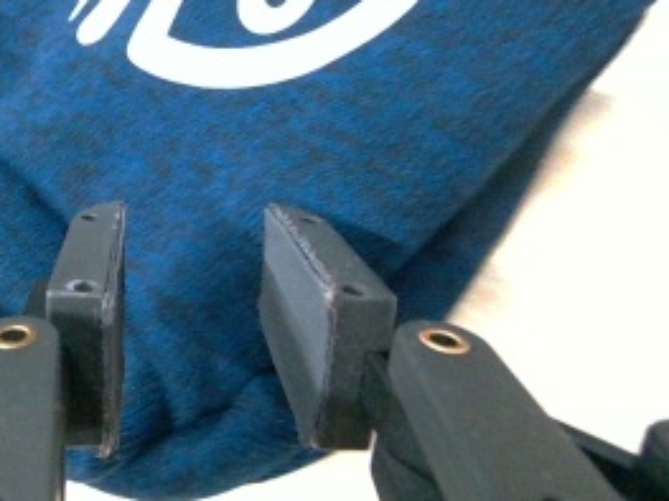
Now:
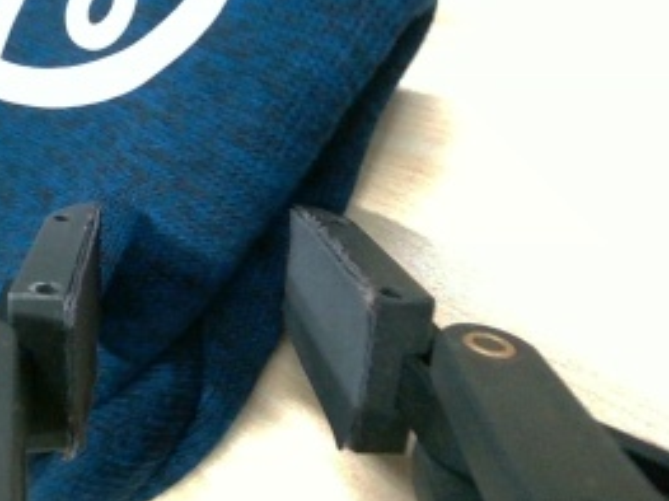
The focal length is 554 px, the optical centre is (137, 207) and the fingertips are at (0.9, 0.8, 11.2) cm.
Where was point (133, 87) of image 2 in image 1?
[311, 71]
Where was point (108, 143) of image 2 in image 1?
[279, 123]
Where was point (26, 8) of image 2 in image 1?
out of view
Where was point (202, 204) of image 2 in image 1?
[394, 187]
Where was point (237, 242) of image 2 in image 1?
[429, 226]
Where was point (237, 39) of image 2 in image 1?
[440, 28]
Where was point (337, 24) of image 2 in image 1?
[559, 16]
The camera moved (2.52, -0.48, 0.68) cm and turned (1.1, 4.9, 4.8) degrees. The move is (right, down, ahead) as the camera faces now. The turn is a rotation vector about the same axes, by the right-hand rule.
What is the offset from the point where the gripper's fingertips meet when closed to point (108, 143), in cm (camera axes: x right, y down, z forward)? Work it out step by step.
Match in image 1: (279, 123)
Lens distortion: small
Corrected for the turn = (279, 123) rotated by (-1.1, -4.9, -4.8) degrees = (222, 126)
Shift in x = 222 − 108 = 114 px
Pixels from centre = 222 − 137 = 85 px
Depth = (focal length × move right − pixels from centre × move ahead) ÷ shift = (554 × 2.52 − 85 × 0.68) ÷ 114 = (1396.08 − 57.8) ÷ 114 = 1338.28 ÷ 114 = 11.7 cm
Right of the camera = (x − centre x) × depth ÷ focal length = (108 − 137) × 11.7 ÷ 554 = -0.6 cm
Down from the camera = (y − centre y) × depth ÷ focal length = (143 − 207) × 11.7 ÷ 554 = -1.4 cm
From the fingertips = (right, down, depth) − fingertips = (-0.6, -1.4, 11.7) − (0.9, 0.8, 11.2) = (-1.5, -2.2, 0.5) cm
Between the fingers? no
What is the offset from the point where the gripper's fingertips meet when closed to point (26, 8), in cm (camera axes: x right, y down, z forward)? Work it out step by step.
Match in image 1: out of view, so can't triangulate
Estimated depth ≈ 15.7 cm
Right of the camera = (x − centre x) × depth ÷ focal length = (26 − 137) × 15.7 ÷ 554 = -3.1 cm
Down from the camera = (y − centre y) × depth ÷ focal length = (8 − 207) × 15.7 ÷ 554 = -5.6 cm
From the fingertips = (right, down, depth) − fingertips = (-3.1, -5.6, 15.7) − (0.9, 0.8, 11.2) = (-4.0, -6.4, 4.5) cm
Between the fingers? no
